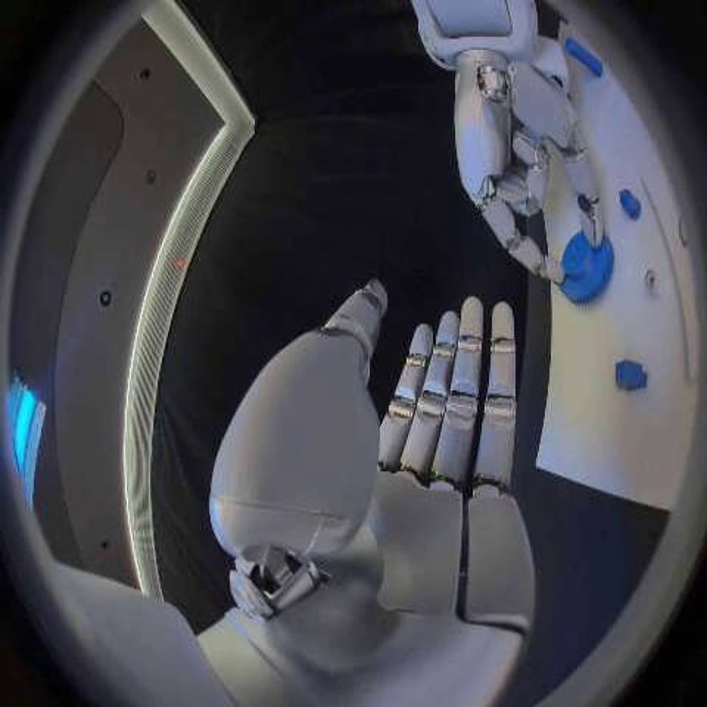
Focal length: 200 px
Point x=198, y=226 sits 27.4 in from the camera.
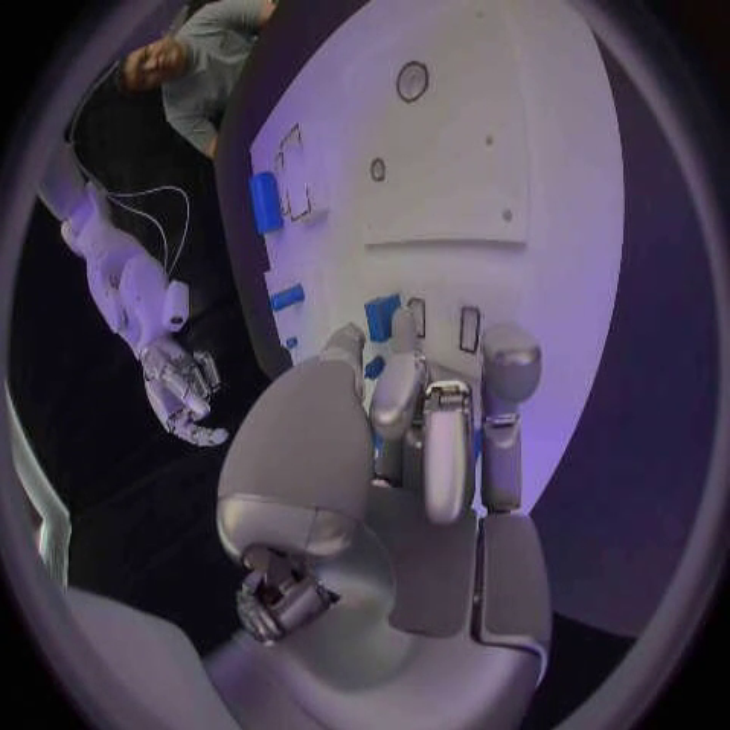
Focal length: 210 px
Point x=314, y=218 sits 7.0 in from the camera.
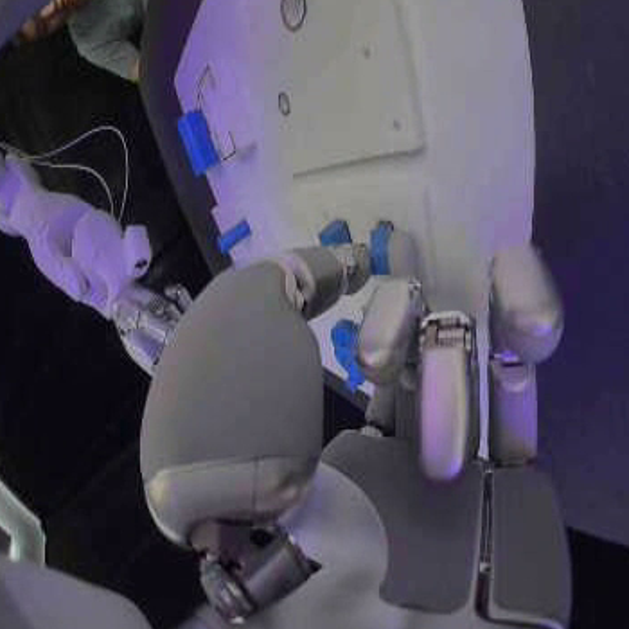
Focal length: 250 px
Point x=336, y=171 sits 5.7 in from the camera.
